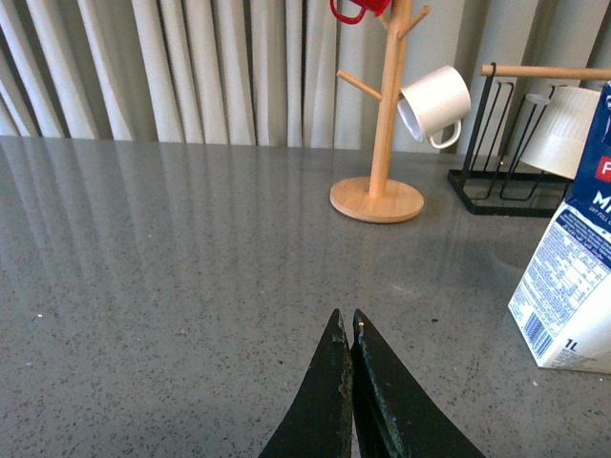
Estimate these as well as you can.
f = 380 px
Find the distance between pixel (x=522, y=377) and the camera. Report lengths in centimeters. 28.0 centimeters.
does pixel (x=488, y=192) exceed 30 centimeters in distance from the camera Yes.
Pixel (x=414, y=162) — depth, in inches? 27.0 inches.
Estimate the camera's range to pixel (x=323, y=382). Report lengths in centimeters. 7.1 centimeters.
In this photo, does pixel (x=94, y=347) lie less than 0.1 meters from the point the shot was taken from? No.
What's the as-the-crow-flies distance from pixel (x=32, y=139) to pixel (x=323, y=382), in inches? 32.9 inches.
